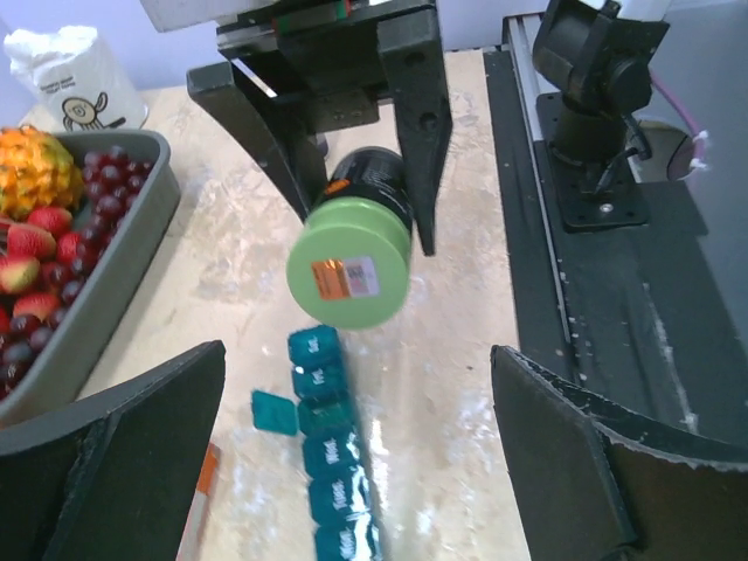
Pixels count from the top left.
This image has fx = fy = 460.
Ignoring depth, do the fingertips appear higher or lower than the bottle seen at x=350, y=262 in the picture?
lower
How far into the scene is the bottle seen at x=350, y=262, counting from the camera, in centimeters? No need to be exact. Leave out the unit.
18
